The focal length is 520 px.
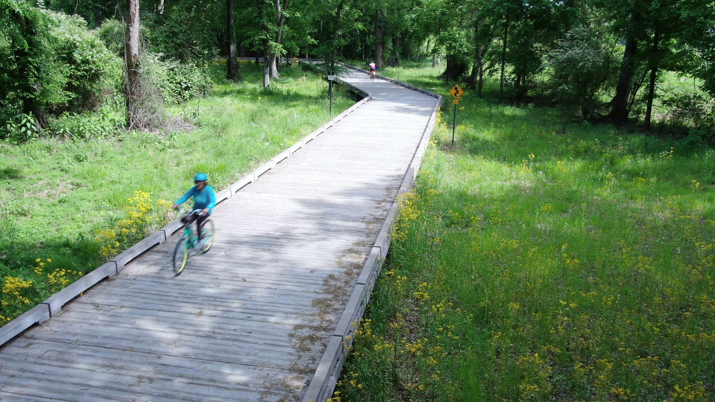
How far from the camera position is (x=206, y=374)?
219 inches

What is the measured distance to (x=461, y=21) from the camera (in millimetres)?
30275

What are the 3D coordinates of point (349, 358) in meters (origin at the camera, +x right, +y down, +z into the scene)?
(-0.10, 1.88, 6.23)

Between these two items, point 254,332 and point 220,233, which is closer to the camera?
point 254,332

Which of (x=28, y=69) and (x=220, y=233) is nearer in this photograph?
(x=220, y=233)

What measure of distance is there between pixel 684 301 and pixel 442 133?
12.1 metres

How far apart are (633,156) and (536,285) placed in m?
11.4

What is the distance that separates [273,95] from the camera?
27.8m

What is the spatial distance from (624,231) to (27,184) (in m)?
13.6

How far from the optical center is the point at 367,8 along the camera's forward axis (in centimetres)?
4011

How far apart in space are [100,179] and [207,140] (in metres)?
4.70

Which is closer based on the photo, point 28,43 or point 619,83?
point 28,43

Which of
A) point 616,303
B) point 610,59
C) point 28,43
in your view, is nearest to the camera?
point 616,303

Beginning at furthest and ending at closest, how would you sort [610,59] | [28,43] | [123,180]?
[610,59] > [28,43] > [123,180]

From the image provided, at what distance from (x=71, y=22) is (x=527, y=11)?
19955mm

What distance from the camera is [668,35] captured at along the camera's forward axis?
20.2 metres

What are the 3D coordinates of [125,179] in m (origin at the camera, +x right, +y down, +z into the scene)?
(-5.92, -0.54, 13.14)

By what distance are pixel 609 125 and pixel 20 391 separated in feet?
75.0

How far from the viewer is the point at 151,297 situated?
23.4 ft

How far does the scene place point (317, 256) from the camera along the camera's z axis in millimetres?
8532

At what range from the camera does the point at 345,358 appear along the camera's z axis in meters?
5.99

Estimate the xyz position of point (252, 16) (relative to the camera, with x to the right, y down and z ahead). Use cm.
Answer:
(-669, -1177, 3293)

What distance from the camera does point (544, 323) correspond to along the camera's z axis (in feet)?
23.2
